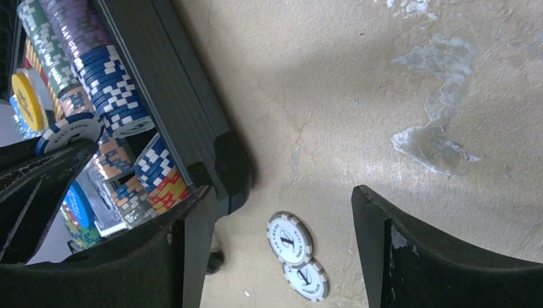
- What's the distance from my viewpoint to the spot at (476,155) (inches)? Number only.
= 5.4
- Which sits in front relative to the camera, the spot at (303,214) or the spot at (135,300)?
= spot at (135,300)
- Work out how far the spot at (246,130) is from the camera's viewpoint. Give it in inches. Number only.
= 9.1
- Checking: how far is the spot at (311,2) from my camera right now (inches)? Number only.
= 6.5
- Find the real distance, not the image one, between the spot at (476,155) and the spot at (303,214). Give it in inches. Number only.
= 4.5
